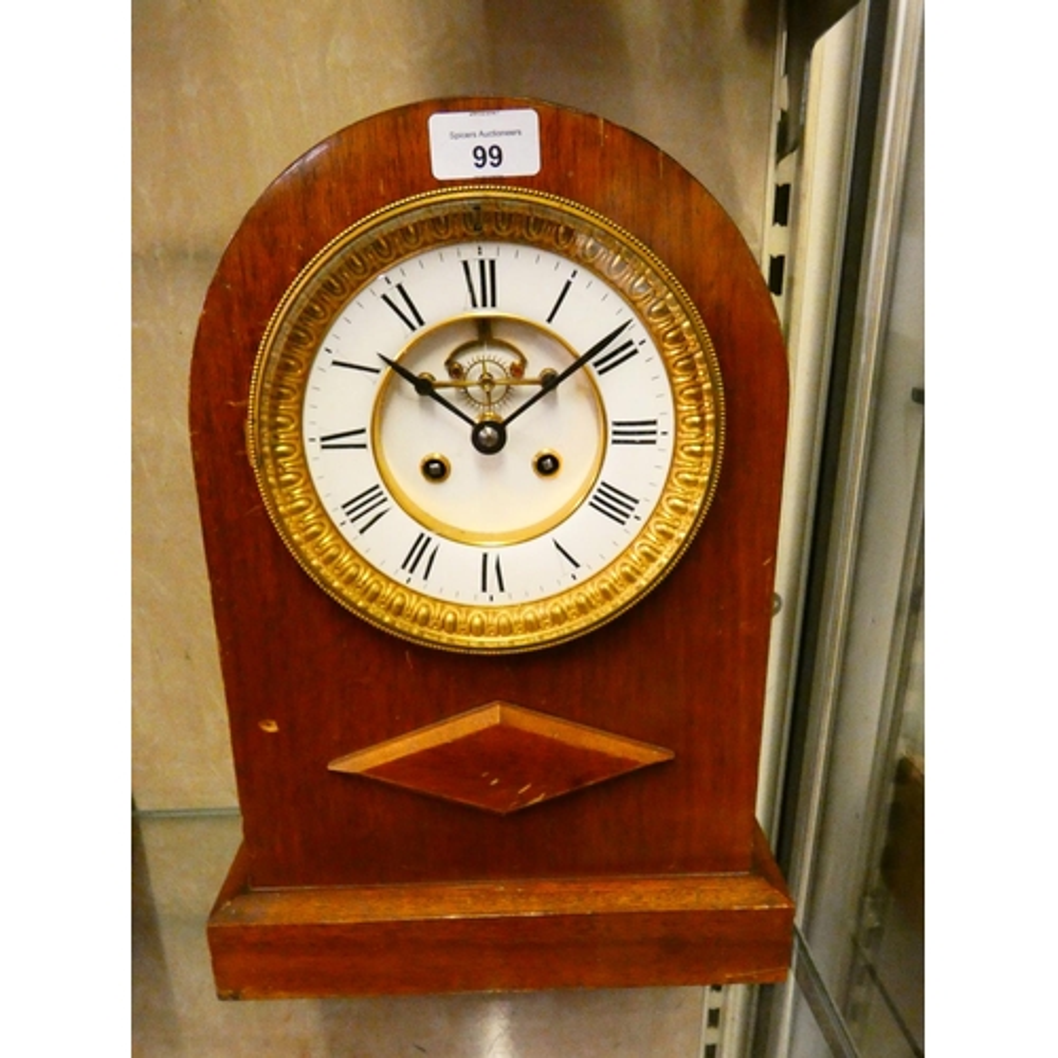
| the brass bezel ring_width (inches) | 6.5 |
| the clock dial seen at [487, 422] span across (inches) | 6.7 |
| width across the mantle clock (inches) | 8.2 |
